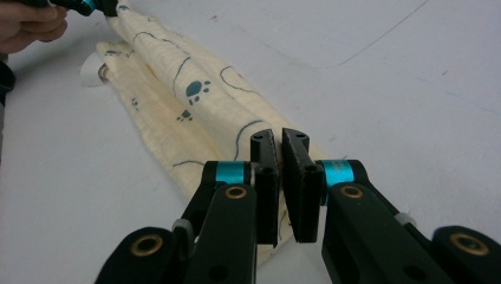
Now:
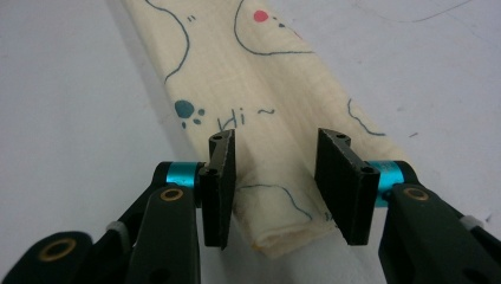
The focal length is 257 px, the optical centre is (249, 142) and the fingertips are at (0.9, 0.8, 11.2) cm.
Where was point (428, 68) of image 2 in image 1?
[351, 100]
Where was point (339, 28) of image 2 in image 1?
[281, 84]
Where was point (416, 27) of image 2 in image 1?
[339, 70]
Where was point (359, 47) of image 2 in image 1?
[297, 96]
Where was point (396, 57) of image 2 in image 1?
[326, 97]
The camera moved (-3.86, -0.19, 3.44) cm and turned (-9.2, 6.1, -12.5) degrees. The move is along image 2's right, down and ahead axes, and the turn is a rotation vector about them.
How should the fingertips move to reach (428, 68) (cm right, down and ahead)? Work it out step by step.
Match in image 1: (351, 100)
Lens distortion: small
With the camera's turn undone = (351, 100) rotated by (9.2, -6.1, 12.5) degrees = (334, 79)
Disparity in x = 334 - 428 = -94 px
Pixels from centre = 334 - 249 = 85 px
Depth = (focal length × move right - pixels from centre × move ahead) / disparity = (257 × (-3.86) - 85 × 3.44) / (-94) = (-992.02 - 292.4) / (-94) = -1284.42 / (-94) = 13.7 cm
Right of the camera ≈ 9.7 cm
Down from the camera ≈ -4.0 cm
Offset = (right, down, depth) - fingertips = (9.7, -4.0, 13.7) - (0.9, 0.8, 11.2) = (8.8, -4.8, 2.5) cm
Would the fingertips close on that exact spot? no
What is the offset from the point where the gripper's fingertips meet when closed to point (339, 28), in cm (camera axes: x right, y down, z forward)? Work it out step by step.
Match in image 1: (281, 84)
Lens distortion: small
With the camera's turn undone = (281, 84) rotated by (9.2, -6.1, 12.5) degrees = (271, 46)
Disparity in x = 271 - 339 = -68 px
Pixels from centre = 271 - 249 = 22 px
Depth = (focal length × move right - pixels from centre × move ahead) / disparity = (257 × (-3.86) - 22 × 3.44) / (-68) = (-992.02 - 75.68) / (-68) = -1067.7 / (-68) = 15.7 cm
Right of the camera = (x - centre x) × depth / focal length = (339 - 249) × 15.7 / 257 = 5.5 cm
Down from the camera = (y - centre y) × depth / focal length = (28 - 142) × 15.7 / 257 = -7.0 cm
Offset = (right, down, depth) - fingertips = (5.5, -7.0, 15.7) - (0.9, 0.8, 11.2) = (4.6, -7.8, 4.5) cm
Would the fingertips close on that exact spot? no
